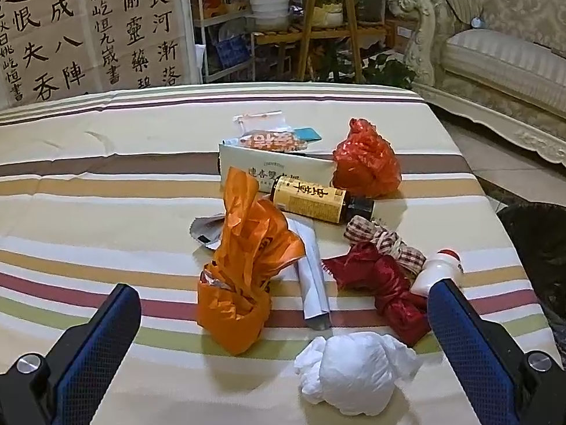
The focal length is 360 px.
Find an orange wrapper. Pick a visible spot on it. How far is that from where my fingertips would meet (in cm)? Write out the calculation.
Where the fingertips would meet: pixel (282, 281), depth ≈ 13.1 cm
Orange wrapper: pixel (257, 240), depth ≈ 17.8 cm
Ahead = object depth - fingertip depth = 17.8 - 13.1 = 4.7 cm
Right of the fingertips ≈ -1.3 cm
Down from the fingertips ≈ -0.9 cm
Straight-line distance = √(ahead² + right² + down²) = √(4.7² + (-1.3)² + (-0.9)²) = 5.0 cm
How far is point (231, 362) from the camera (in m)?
0.168
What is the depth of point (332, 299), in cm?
19.9
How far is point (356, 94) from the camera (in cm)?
42.8
